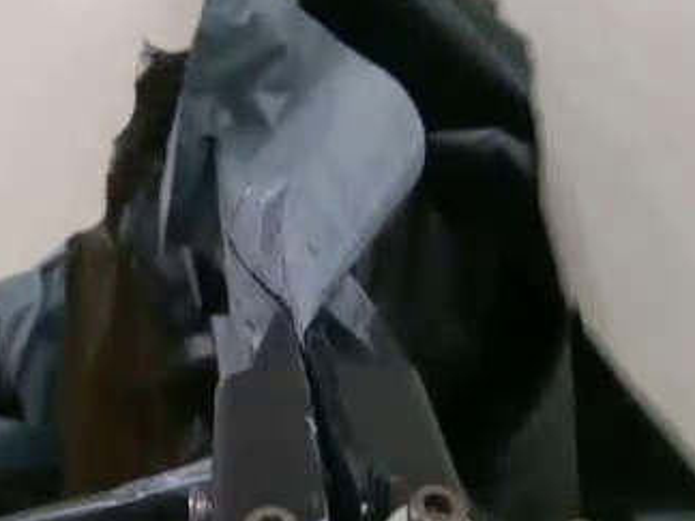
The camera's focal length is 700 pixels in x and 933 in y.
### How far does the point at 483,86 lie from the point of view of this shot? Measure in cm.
37.7 cm

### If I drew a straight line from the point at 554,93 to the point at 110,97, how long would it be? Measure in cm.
30.4 cm

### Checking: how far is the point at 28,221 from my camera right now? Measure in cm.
55.3 cm

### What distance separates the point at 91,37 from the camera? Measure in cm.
50.1 cm

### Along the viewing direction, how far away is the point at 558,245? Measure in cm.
47.3 cm

